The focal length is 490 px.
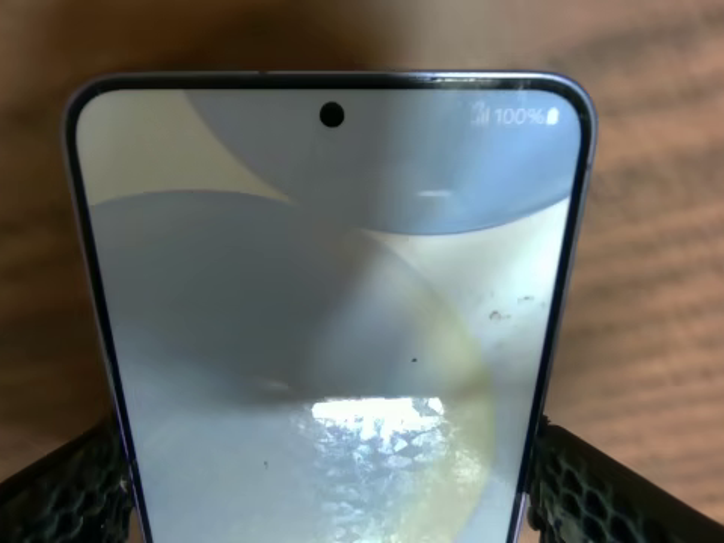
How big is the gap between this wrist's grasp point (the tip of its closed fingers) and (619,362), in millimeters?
58

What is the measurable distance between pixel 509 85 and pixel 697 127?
0.037 m

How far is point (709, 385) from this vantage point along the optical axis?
101 mm

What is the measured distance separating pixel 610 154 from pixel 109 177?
7.7 cm

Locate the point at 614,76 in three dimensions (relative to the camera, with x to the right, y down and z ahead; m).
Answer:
(0.039, -0.030, 0.077)

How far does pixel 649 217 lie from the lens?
8.6 centimetres

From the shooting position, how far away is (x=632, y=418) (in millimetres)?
102

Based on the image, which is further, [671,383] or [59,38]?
[671,383]

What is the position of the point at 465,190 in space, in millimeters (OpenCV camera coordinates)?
(15, -12, 71)

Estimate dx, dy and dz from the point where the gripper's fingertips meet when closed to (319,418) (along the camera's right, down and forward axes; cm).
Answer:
(-0.2, -0.9, -1.2)

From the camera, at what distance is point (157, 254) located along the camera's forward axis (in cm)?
7.0

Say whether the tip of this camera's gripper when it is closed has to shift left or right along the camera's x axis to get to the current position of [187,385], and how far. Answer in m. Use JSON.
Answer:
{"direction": "left", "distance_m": 0.023}

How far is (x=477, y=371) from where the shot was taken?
8.3 cm

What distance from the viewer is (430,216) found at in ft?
0.236

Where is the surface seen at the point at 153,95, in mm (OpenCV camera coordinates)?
(-27, -23, 62)

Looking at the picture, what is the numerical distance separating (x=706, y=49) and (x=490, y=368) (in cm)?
5.9

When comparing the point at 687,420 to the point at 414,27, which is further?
the point at 687,420

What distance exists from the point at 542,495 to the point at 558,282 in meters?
0.044

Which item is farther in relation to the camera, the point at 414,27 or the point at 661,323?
the point at 661,323

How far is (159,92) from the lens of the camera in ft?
0.204

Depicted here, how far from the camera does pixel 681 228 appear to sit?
3.44 inches

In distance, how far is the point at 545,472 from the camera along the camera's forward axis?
9.3 cm

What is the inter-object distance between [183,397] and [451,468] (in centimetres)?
5.0
